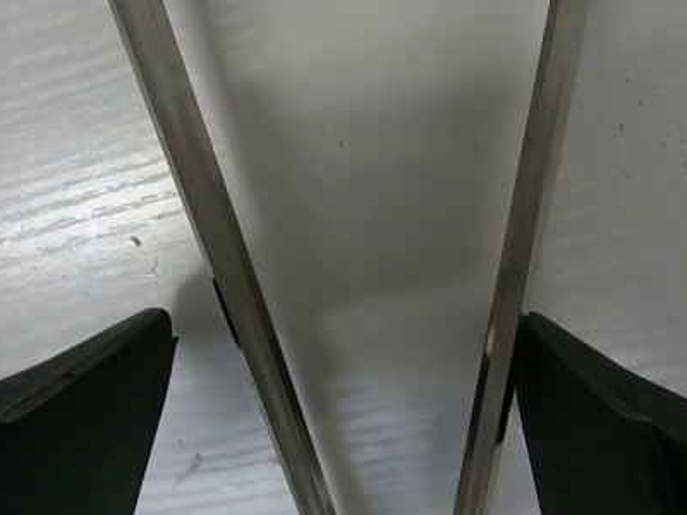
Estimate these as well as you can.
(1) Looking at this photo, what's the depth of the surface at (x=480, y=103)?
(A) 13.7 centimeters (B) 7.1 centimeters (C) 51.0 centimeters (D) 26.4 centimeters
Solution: A
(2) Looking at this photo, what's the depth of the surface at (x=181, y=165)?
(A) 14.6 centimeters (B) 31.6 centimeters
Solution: A
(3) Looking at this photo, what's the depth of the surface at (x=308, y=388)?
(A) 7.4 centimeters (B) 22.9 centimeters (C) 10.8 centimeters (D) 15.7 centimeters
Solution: D
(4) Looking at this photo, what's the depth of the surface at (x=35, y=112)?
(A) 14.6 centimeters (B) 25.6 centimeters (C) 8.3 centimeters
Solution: A
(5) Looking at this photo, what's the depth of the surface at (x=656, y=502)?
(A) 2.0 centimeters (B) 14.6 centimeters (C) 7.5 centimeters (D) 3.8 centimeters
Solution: C
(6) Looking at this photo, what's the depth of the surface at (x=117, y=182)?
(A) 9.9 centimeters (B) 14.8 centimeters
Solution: B
